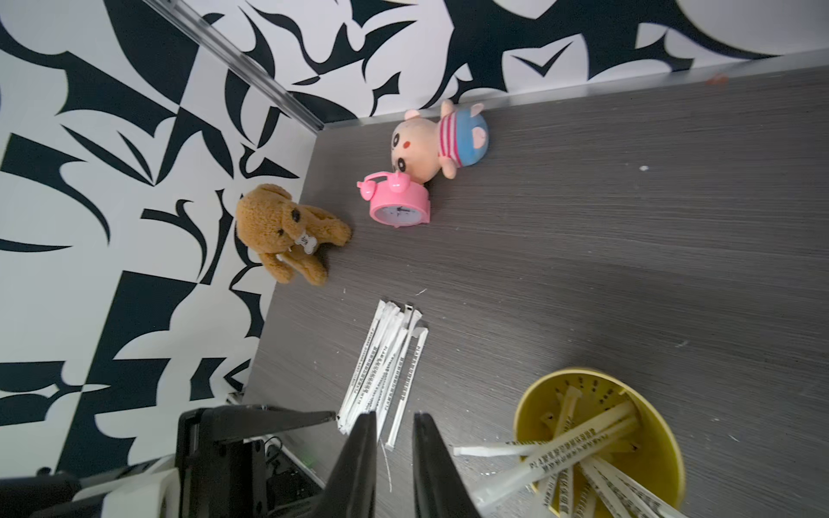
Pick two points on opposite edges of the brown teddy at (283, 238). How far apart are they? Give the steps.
Actual span ≈ 13.0 cm
Edge pixels: (266, 270), (303, 205)
Span in pixels = √((303 − 266)² + (270 − 205)²) = 75 px
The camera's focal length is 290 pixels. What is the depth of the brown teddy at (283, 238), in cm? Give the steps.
Depth = focal length × actual span ÷ span in pixels = 290 × 13.0 ÷ 75 = 50.3 cm
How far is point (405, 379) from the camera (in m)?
0.508
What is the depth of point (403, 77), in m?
0.563
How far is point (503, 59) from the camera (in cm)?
45.6
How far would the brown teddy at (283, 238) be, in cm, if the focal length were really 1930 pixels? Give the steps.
Depth = focal length × actual span ÷ span in pixels = 1930 × 13.0 ÷ 75 = 334.5 cm
